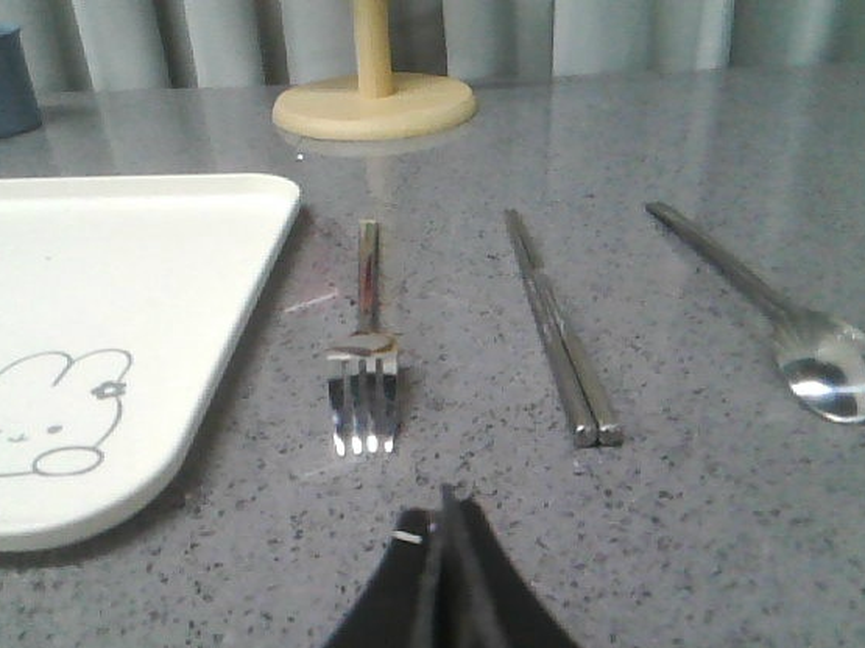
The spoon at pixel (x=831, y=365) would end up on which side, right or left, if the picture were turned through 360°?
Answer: Right
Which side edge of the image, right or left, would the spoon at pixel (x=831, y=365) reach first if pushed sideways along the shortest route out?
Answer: Right
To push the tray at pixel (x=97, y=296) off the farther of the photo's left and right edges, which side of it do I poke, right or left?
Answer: Left
